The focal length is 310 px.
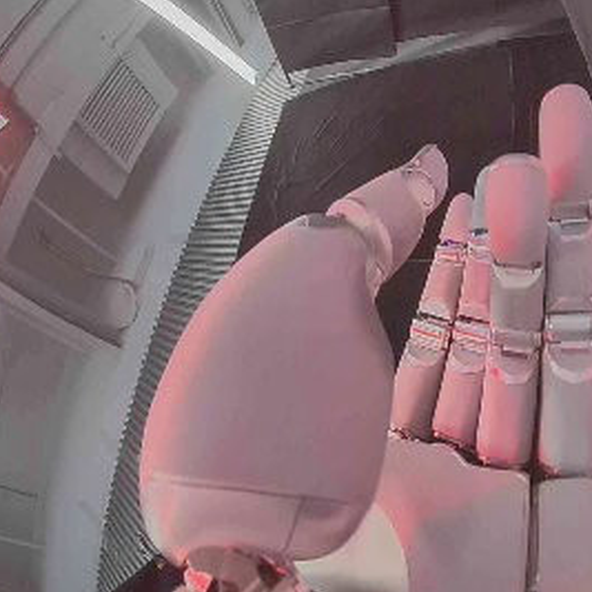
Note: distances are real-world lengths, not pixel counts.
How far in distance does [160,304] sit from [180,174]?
2.527ft

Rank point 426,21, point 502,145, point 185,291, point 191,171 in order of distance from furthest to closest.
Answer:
point 191,171
point 185,291
point 426,21
point 502,145

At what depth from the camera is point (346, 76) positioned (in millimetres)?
1284

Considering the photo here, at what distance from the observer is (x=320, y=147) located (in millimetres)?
1171

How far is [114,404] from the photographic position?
1.395m

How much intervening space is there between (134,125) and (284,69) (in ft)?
3.574

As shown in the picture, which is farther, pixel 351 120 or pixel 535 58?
pixel 351 120

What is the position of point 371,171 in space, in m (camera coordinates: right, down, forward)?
(0.245, -0.335, 0.951)

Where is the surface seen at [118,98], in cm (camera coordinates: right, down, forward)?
(-119.9, -95.7, 165.8)

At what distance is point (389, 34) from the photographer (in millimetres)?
1060

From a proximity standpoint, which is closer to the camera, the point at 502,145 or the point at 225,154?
the point at 502,145

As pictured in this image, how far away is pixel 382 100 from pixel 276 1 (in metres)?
0.629

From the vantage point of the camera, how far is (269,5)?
113.6 centimetres

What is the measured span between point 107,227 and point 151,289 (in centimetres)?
56.6

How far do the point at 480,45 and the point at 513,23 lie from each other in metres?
0.168

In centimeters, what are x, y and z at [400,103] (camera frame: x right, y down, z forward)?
(37.7, -59.3, 100.3)

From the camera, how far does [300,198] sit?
3.669 ft

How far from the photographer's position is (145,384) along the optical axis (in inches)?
51.74

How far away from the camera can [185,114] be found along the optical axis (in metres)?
2.065

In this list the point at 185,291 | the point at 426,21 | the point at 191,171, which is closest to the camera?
the point at 426,21

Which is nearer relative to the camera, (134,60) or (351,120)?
(351,120)

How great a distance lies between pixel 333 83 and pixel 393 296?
1.026m

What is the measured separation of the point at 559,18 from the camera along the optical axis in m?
0.644
